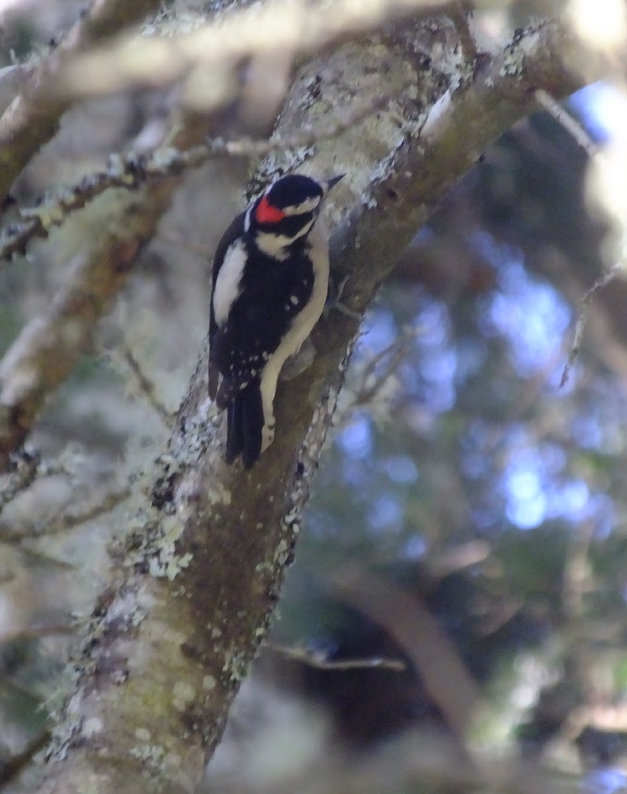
Prompt: The hairy woodpecker at pixel column 264, row 305 — how long is it?
Response: ~16.0 centimeters

Prompt: Estimate the hairy woodpecker at pixel column 264, row 305's real width, not how big it looks in the image.
Response: ~5.8 centimeters

Prompt: Could you estimate how far the hairy woodpecker at pixel column 264, row 305 is from the camera?
Response: ~75.2 centimeters

